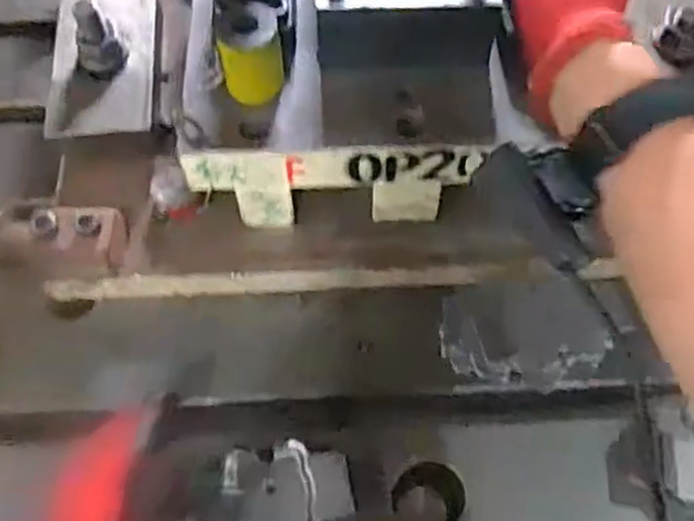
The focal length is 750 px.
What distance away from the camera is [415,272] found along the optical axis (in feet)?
1.921

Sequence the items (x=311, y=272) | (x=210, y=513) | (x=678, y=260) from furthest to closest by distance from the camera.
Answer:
1. (x=311, y=272)
2. (x=210, y=513)
3. (x=678, y=260)

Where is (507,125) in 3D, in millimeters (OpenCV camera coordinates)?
(109, -92, 505)

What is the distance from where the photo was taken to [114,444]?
45.1cm

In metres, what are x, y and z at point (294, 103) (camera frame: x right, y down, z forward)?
(-0.036, -0.109, 0.518)

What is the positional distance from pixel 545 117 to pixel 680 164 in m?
0.085

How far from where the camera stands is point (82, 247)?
54.8cm

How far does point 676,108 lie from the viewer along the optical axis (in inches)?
23.94

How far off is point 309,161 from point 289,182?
3.4 cm

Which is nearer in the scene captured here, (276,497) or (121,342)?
(276,497)

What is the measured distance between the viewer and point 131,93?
1.986ft

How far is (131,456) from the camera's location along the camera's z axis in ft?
1.440

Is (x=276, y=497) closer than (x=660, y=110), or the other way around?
(x=276, y=497)

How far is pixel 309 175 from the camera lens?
1.690 ft

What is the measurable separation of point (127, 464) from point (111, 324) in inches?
7.55

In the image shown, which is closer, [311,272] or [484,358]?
[484,358]

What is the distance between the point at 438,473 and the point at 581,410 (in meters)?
0.111

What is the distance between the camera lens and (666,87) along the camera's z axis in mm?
616

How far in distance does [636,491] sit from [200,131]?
0.387m

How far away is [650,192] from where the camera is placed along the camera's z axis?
0.326 m

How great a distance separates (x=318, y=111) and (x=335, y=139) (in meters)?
0.023

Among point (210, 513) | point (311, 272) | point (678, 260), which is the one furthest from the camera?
point (311, 272)

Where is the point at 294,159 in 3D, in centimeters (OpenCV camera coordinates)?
(-3.5, -6.9, 50.8)
